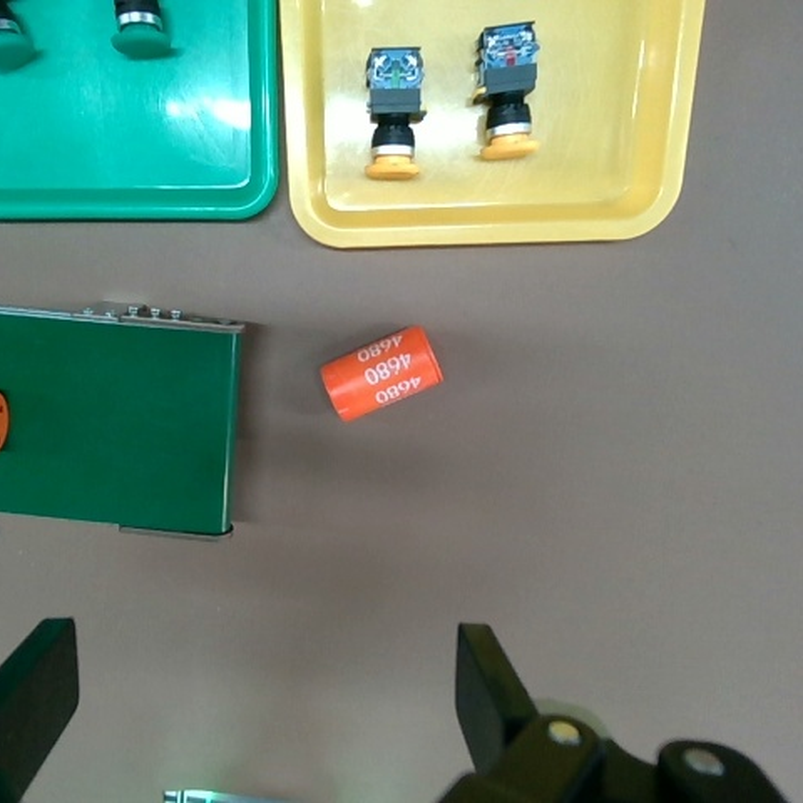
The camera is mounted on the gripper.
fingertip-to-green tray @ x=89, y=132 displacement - Left: 14.8 cm, up: 21.8 cm, forward: 32.7 cm
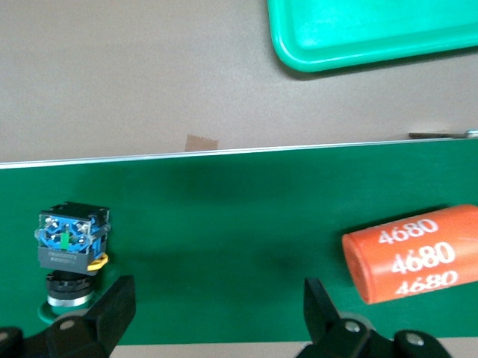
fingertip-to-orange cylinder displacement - Right: 11.8 cm, up: 1.5 cm, forward: 0.7 cm
